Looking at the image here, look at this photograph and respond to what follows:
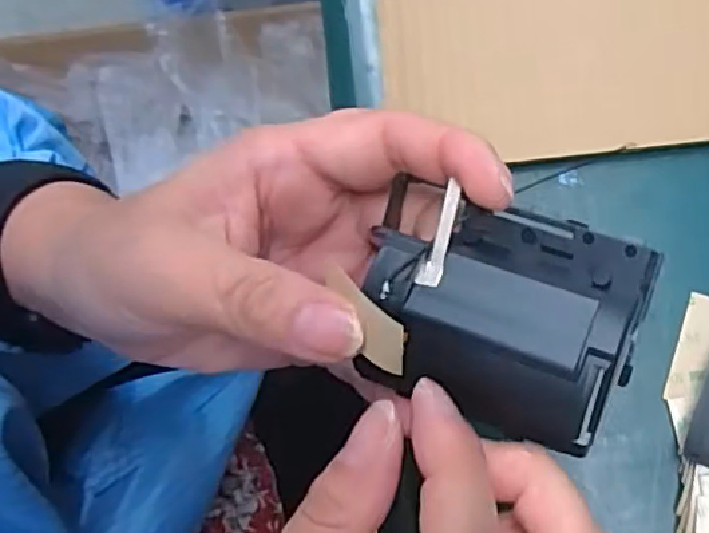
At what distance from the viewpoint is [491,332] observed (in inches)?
6.61

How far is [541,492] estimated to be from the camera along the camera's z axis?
159mm

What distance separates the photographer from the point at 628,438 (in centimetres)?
25.9

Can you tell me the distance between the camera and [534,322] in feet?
0.546

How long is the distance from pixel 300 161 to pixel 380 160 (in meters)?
0.020

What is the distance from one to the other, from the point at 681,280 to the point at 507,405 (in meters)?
0.131

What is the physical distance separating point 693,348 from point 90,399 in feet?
0.853

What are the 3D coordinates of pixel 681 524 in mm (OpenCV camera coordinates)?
(113, 89, 241)

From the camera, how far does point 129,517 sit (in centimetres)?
34.9

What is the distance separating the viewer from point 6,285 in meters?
0.251

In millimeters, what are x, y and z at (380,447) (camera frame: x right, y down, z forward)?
(7, 40, 167)

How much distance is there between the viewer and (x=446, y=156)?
7.07 inches

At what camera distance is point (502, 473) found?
16.3 cm

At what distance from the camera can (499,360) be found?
167 millimetres

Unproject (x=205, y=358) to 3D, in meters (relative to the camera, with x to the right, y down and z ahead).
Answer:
(-0.042, 0.028, 0.235)

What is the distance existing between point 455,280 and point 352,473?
0.050 meters
